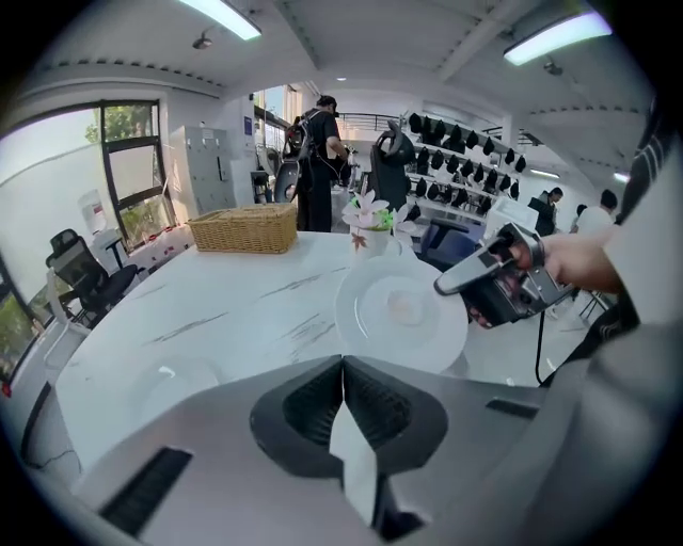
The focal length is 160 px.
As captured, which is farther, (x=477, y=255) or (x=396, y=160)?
(x=396, y=160)

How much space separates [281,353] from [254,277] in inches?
7.24

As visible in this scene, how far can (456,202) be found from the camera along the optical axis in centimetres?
193.6

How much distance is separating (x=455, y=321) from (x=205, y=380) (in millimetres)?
288

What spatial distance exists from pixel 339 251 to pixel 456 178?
2496 mm

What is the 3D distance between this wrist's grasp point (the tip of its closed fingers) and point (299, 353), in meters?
0.101

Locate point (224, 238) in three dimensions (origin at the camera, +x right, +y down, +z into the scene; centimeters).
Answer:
(-30.7, -10.0, 36.9)

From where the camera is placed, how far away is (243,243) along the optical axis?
37.8cm

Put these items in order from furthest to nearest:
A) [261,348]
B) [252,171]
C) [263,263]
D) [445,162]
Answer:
1. [252,171]
2. [445,162]
3. [263,263]
4. [261,348]

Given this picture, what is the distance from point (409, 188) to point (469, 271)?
2.298 meters

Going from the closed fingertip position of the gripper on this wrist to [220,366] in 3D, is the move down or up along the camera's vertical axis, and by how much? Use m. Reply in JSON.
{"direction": "down", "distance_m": 0.057}

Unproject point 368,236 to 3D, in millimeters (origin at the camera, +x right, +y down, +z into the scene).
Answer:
(50, -69, 275)

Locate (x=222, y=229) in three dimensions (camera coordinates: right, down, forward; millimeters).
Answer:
(-305, -119, 355)

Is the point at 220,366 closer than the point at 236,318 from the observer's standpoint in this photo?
Yes

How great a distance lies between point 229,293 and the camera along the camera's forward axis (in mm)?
261

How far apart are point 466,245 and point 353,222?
103.3 centimetres

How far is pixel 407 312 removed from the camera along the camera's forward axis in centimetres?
17.2

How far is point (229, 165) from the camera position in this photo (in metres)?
2.248

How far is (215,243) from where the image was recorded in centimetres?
38.0

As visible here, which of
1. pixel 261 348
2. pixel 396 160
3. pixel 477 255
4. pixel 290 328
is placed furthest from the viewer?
pixel 396 160

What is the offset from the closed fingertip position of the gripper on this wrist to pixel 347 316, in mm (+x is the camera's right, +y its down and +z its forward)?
(0, -8, 66)

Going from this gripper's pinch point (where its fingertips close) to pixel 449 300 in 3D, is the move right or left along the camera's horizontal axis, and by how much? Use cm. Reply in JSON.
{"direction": "right", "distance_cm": 11.5}

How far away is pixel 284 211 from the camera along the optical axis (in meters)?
0.358

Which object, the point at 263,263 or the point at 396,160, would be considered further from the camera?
the point at 396,160

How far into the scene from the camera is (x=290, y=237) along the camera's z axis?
423mm

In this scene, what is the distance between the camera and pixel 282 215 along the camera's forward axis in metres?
0.348
